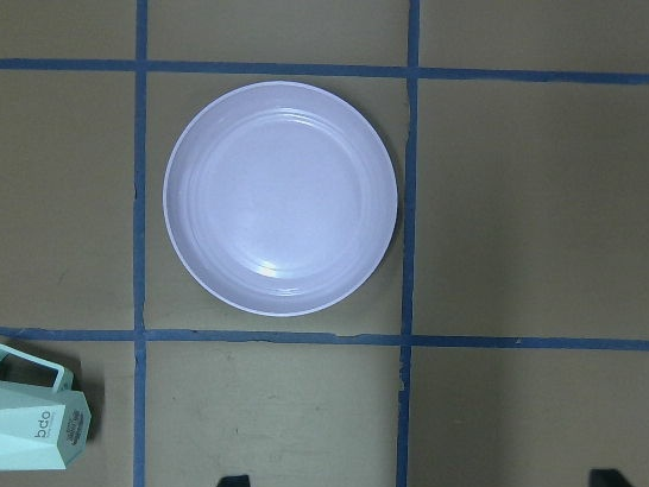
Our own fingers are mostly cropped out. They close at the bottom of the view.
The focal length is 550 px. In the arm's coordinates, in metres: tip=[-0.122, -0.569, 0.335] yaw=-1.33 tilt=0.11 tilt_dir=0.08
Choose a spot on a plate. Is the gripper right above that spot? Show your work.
Plate: pixel (279, 193)
Spot straight below the gripper: (384, 349)
Offset right in the image ≈ -0.090 m
Offset up in the image ≈ 0.145 m
Image right, in the arm's axes = (cos(yaw), sin(yaw)) = (cos(-1.33), sin(-1.33)) = (0.238, -0.971)
Image up, in the arm's axes = (-sin(yaw), cos(yaw)) = (0.971, 0.238)
Move = offset right × image right + offset up × image up = -0.090 × (0.238, -0.971) + 0.145 × (0.971, 0.238) = (0.119, 0.122) m
New position = tip + move = (-0.122, -0.569) + (0.119, 0.122) = (-0.003, -0.447) m
Length of the move = √(0.119² + 0.122²) = 0.170 m
Lined up (within 0.02 m)? 0.170 ≥ 0.02, so no
